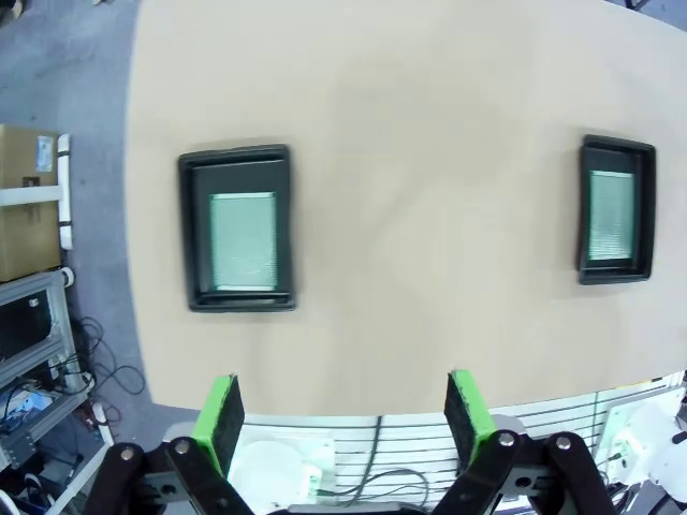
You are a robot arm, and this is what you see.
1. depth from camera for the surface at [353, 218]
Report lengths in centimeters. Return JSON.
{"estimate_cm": 45.4}
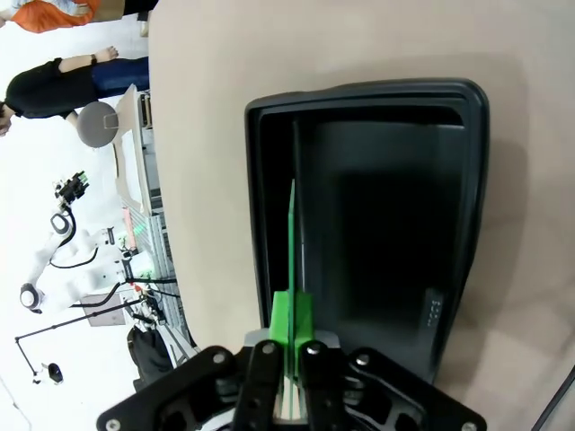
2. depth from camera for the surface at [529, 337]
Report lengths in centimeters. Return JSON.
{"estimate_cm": 10.3}
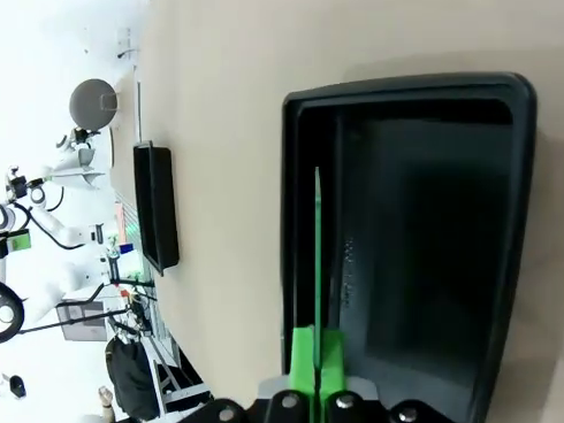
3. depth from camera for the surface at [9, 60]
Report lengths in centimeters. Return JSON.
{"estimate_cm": 255.1}
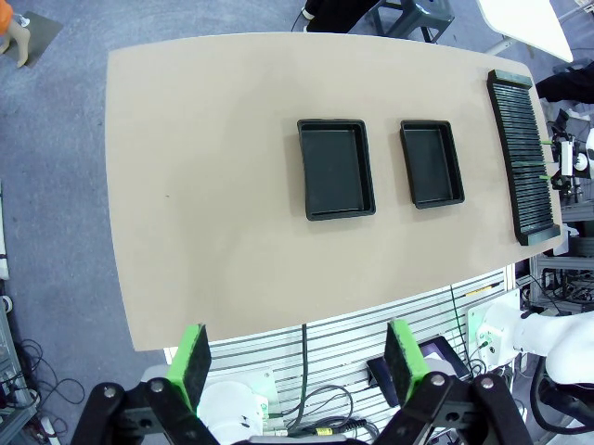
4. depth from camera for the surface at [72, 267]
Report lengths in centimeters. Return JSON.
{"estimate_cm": 127.1}
